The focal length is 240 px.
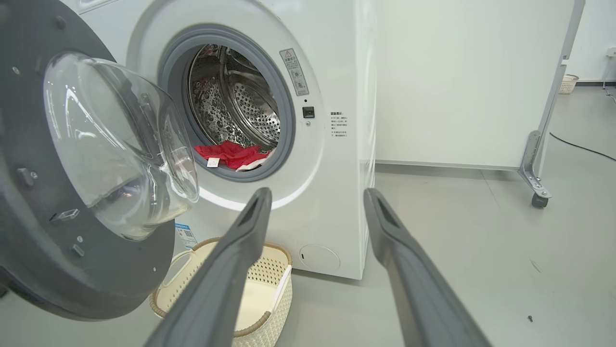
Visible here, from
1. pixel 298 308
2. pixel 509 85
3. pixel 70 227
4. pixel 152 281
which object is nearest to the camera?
pixel 70 227

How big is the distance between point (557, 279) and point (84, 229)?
2.784 ft

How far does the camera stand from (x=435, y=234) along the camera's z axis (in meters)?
0.683

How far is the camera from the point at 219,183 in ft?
1.851

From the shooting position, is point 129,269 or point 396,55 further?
point 396,55

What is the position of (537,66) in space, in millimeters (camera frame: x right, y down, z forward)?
(703, -320, 689)

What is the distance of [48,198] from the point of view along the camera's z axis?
0.187 meters

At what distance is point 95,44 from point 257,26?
0.756 feet

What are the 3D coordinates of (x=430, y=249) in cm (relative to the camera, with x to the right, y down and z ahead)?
(33.6, 20.6, 63.9)

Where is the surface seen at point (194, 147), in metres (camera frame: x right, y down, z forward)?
(-0.256, -0.057, 0.555)

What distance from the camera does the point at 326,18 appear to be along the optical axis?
31.6cm

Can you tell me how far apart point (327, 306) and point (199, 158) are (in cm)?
44.0

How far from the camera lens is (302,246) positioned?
55.4 cm

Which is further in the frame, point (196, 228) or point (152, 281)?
point (196, 228)

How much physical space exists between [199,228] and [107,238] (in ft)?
1.399

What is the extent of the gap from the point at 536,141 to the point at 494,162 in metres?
0.137

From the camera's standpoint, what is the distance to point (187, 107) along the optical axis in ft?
1.853

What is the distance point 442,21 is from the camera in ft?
2.304

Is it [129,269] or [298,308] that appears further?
[298,308]

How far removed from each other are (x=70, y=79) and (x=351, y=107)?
33.4cm

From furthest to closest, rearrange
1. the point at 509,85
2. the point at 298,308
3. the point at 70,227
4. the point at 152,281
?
the point at 509,85, the point at 298,308, the point at 152,281, the point at 70,227

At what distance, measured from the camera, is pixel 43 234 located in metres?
0.174

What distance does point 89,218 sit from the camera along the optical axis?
0.742ft
